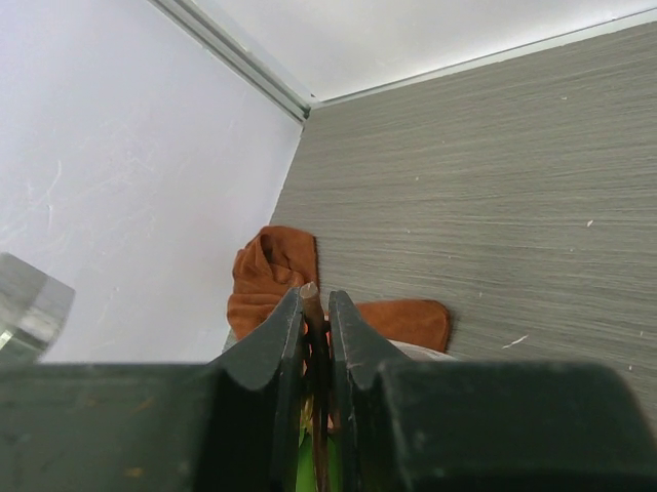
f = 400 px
Question: So how far away from us is the spot at (531, 130) in this picture? No need to be exact. Say it as you would aloud.
Answer: forty-two centimetres

Question: please estimate depth for the spot at (486, 120)
No need to be exact. Say it as you would aloud.
Answer: forty-seven centimetres

Question: What's the straight distance from the spot at (109, 164) over to the spot at (343, 64)? No need to be exact. Say it as you would aloud.
Answer: thirty-nine centimetres

Question: Check: the spot at (403, 290) nearer than 30 centimetres to camera? True or false?
Answer: false

